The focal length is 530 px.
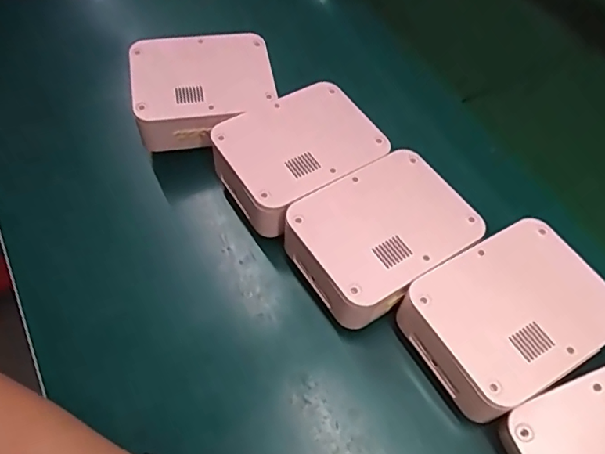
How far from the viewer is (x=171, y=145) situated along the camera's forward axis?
0.48 m

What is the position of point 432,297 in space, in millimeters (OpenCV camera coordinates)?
(87, 47, 359)

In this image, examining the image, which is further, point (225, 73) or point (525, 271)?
point (225, 73)

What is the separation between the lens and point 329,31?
0.63m

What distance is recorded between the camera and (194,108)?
458 millimetres

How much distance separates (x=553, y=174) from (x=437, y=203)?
18.1cm

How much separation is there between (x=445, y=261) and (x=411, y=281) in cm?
3.2

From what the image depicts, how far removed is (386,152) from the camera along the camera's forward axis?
43.8cm

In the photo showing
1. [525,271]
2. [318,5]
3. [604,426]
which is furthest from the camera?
[318,5]

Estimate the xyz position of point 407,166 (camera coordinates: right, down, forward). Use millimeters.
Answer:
(84, -49, 428)

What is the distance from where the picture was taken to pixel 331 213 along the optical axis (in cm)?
39.7

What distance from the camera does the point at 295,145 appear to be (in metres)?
0.43

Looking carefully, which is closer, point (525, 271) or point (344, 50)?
point (525, 271)

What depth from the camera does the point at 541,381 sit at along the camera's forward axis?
334 mm

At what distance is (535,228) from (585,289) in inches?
2.11

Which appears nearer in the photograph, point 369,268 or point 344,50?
point 369,268

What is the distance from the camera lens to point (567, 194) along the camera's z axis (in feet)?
1.71

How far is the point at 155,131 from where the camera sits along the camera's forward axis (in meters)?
0.46

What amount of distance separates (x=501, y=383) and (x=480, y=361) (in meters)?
0.02

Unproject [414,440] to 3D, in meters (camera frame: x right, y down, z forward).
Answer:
(0.078, 0.149, 0.372)

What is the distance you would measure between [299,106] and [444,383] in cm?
25.3

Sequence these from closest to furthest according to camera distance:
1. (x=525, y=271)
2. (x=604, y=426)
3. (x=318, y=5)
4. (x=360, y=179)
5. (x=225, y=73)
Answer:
(x=604, y=426) < (x=525, y=271) < (x=360, y=179) < (x=225, y=73) < (x=318, y=5)

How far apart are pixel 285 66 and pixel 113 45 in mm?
374
